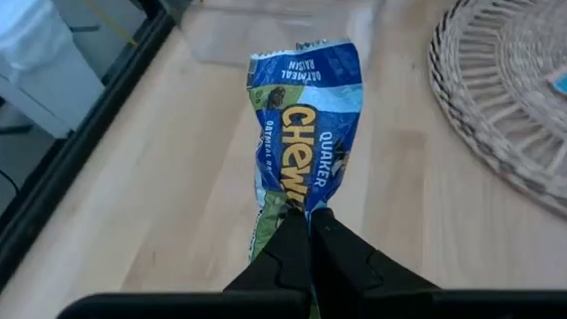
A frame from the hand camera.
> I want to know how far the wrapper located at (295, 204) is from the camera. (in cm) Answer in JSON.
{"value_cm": 10.5}
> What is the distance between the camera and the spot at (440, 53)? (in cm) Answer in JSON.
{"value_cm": 37.9}
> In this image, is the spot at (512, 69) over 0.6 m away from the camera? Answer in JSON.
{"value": false}
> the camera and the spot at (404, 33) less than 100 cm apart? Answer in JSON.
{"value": true}
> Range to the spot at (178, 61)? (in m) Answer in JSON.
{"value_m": 0.452}
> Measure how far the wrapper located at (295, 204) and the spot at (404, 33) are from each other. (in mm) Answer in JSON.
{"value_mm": 381}
